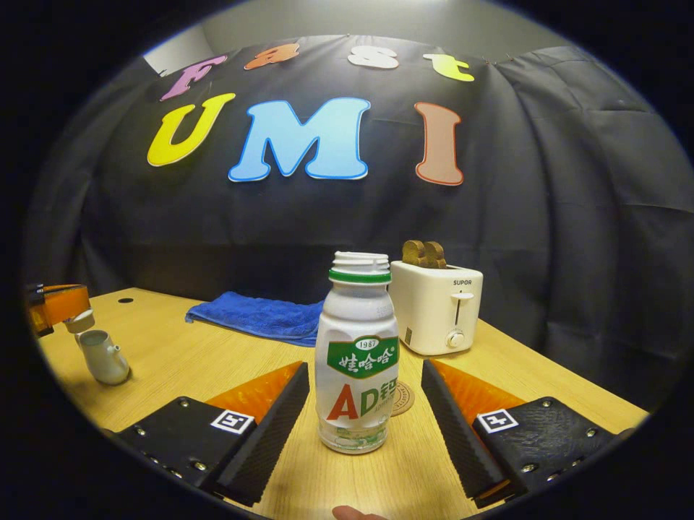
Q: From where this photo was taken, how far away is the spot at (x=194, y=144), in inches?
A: 18.5 inches
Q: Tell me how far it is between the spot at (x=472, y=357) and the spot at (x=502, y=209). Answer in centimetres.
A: 44.5 centimetres
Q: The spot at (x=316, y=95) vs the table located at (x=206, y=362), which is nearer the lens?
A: The table located at (x=206, y=362)
